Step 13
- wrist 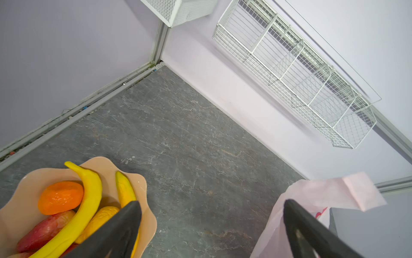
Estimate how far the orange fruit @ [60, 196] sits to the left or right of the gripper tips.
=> left: 9.8 in
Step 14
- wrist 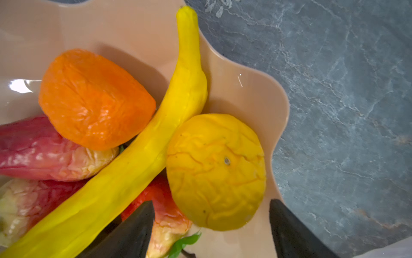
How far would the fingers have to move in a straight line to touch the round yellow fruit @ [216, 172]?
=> about 1.1 in
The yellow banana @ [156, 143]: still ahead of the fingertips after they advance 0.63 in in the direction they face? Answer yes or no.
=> yes
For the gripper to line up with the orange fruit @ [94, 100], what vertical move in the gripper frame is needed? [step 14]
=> up: 2.5 in
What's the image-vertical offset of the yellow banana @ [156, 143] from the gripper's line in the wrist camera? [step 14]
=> up: 1.2 in
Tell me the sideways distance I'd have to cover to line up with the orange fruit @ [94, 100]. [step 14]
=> left: 2.4 in
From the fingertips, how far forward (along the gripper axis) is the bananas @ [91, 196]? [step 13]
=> about 5.2 in
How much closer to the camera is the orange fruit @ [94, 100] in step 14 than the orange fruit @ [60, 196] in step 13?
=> 6.6 in
